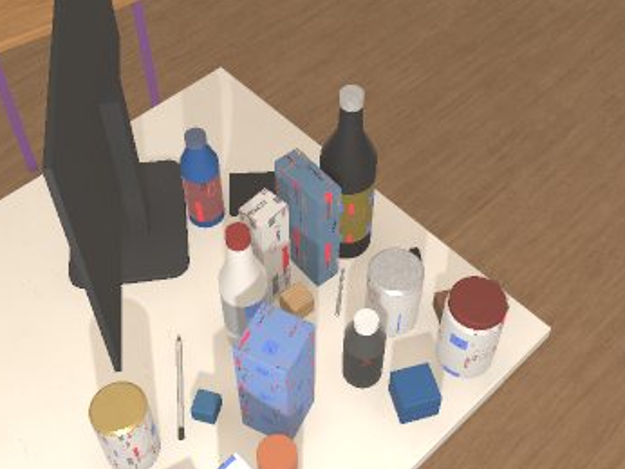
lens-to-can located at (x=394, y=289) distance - 3.7ft
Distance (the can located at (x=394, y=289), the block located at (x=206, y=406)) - 0.9ft
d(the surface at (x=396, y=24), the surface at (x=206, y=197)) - 5.6ft
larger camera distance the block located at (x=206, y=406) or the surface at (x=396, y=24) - the surface at (x=396, y=24)
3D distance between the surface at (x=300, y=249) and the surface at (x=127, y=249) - 0.8ft
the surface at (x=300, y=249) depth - 4.0ft
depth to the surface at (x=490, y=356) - 3.7ft
